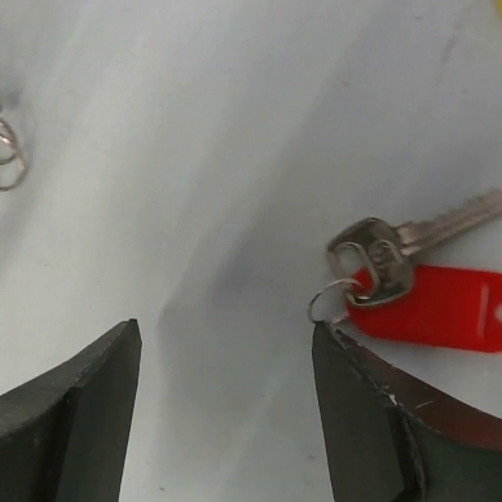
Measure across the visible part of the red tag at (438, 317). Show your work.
Real span ≈ 2.2 cm
Edges: (435, 346), (445, 267)
Span in pixels = √((445 − 435)² + (346 − 267)²) = 80 px
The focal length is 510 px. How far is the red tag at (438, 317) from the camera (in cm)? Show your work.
Distance = focal length × real span / span in pixels = 510 × 2.2 / 80 = 14.0 cm
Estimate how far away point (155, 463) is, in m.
0.174
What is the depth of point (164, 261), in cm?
16.8
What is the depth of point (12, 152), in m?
0.182
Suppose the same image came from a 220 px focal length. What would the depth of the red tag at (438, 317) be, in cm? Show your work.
Distance = focal length × real span / span in pixels = 220 × 2.2 / 80 = 6.1 cm
